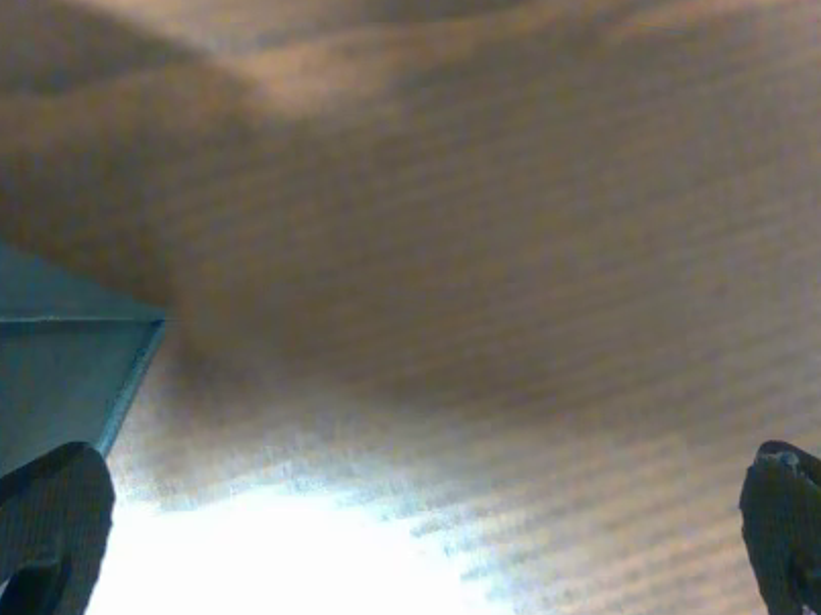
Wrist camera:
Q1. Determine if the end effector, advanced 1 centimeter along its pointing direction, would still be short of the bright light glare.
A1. yes

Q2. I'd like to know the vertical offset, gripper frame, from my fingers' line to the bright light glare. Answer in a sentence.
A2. Shift 4.3 centimeters down to line up.

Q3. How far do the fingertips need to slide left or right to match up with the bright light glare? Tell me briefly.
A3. Roughly 3.0 centimeters left for the bright light glare.

